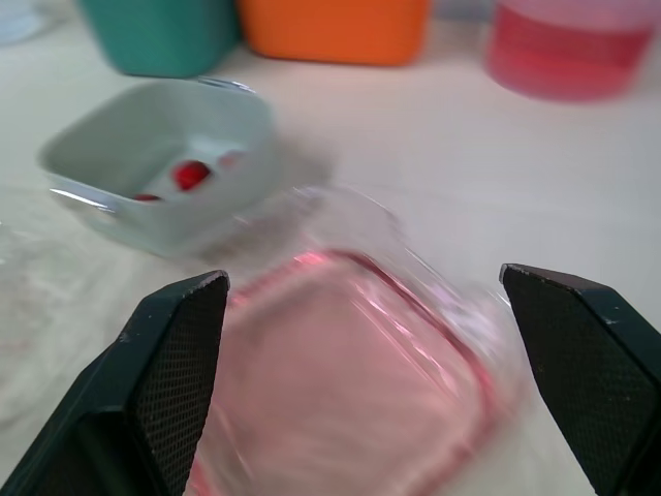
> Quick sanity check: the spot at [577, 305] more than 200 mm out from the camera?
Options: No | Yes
No
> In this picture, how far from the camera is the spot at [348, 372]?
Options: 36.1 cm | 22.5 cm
22.5 cm
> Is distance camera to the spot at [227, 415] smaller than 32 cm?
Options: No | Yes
Yes
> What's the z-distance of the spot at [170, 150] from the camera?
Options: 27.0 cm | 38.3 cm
38.3 cm
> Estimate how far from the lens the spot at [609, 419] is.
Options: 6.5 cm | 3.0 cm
6.5 cm
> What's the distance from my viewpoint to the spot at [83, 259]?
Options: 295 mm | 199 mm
295 mm
